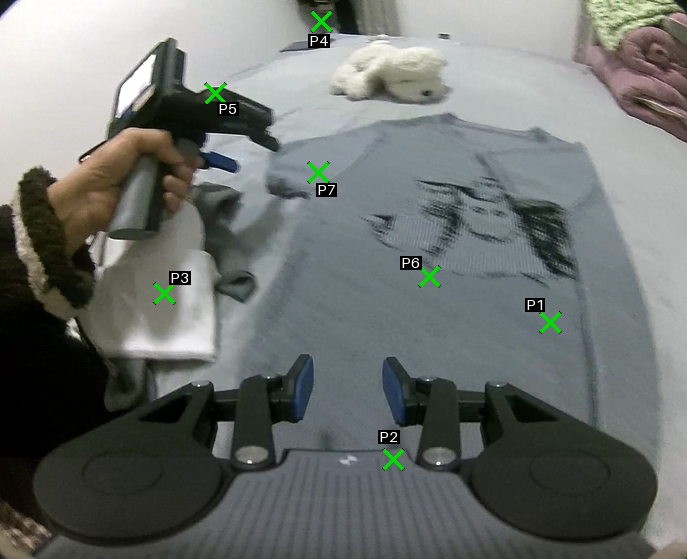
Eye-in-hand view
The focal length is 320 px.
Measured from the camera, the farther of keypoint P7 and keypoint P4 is keypoint P4.
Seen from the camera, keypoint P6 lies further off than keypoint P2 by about 21.3 cm.
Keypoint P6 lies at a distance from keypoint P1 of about 11.2 cm.
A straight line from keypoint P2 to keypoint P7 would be 40.4 cm long.
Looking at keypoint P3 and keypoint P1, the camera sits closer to keypoint P1.
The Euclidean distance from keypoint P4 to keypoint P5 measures 246.8 cm.
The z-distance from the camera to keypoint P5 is 24.1 cm.
